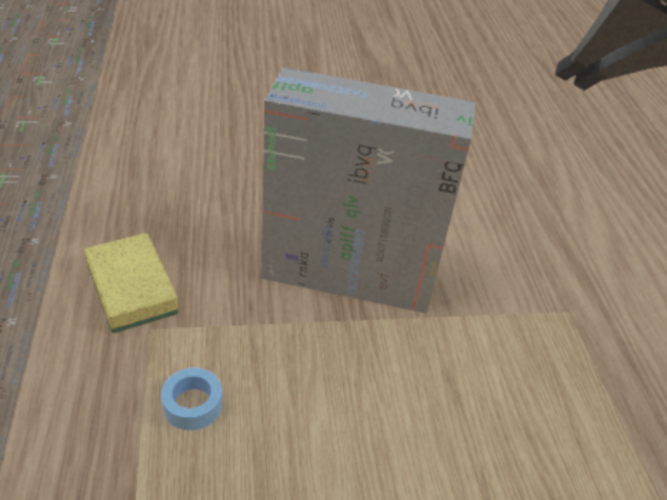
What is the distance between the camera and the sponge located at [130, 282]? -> Looks like 666 millimeters.
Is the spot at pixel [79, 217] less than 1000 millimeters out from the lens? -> Yep.
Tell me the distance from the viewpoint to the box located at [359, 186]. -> Somewhere near 614 millimeters.
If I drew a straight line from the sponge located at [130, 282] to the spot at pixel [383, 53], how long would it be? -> roughly 603 millimeters
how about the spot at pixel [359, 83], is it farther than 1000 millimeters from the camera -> Nope.
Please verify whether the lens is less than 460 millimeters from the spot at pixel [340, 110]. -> Nope.
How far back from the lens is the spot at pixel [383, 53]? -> Maybe 1091 millimeters.
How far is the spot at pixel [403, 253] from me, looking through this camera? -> Somewhere near 655 millimeters.
